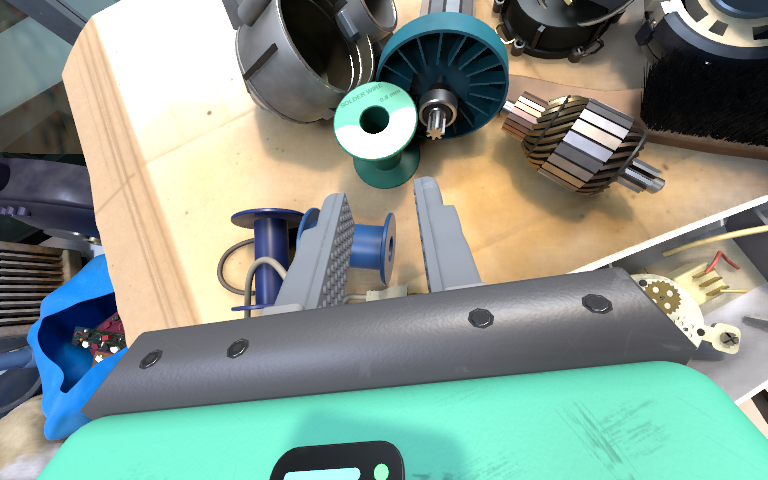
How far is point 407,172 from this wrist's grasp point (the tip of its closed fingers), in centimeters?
7.4

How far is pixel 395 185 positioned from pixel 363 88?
0.215 ft

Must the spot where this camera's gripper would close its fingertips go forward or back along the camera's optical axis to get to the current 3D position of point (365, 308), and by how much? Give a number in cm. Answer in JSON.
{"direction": "back", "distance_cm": 8.5}

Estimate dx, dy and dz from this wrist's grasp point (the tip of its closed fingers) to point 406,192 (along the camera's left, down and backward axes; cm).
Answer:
(-1.7, -1.5, -6.6)

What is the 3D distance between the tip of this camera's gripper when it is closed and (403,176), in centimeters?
7.2

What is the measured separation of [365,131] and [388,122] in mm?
15

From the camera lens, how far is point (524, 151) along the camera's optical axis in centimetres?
19.2

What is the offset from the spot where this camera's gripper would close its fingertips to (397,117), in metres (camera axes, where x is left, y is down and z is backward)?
(-0.008, -0.051, -0.022)

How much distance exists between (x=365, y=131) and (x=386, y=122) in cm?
1.4

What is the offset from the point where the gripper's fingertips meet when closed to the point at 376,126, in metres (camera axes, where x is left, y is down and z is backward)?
(0.004, -0.055, -0.046)

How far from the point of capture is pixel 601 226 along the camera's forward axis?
0.640 ft

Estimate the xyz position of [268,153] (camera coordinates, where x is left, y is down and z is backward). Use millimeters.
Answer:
(90, -67, -239)

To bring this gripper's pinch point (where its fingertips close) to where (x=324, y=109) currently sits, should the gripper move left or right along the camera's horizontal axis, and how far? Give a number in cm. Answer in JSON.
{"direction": "left", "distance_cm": 3.8}

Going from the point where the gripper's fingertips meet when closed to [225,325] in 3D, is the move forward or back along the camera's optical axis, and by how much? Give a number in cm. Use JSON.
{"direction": "back", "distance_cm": 8.0}

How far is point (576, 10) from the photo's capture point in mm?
198

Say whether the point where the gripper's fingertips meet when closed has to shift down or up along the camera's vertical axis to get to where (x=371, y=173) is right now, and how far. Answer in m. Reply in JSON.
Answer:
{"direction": "up", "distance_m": 0.030}

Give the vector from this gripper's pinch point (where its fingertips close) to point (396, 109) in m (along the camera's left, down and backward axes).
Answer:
(-0.008, -0.056, -0.022)

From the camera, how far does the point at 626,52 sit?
8.29 inches

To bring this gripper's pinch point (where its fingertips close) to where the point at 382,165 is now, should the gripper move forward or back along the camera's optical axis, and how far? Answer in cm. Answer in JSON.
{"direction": "forward", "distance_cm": 5.9}

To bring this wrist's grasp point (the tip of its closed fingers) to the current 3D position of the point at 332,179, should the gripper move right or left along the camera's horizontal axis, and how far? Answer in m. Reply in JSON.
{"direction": "left", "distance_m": 0.037}
